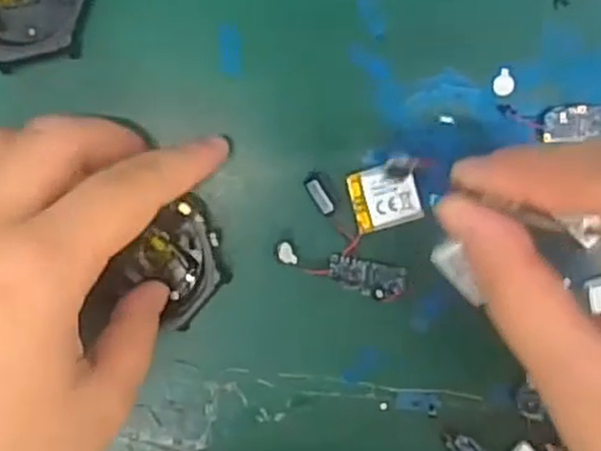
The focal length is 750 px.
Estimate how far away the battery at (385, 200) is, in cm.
26.5
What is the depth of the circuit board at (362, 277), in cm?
26.7
